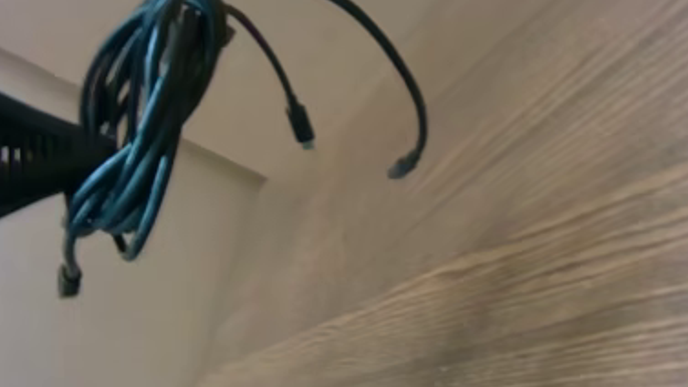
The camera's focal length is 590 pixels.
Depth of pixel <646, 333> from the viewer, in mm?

269 mm

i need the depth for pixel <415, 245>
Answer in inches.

20.4 in

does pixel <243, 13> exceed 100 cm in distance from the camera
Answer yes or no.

No

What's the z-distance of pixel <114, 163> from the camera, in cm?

24.5 cm

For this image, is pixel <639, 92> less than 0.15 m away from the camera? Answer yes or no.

No

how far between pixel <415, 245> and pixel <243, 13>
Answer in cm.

42.2 cm

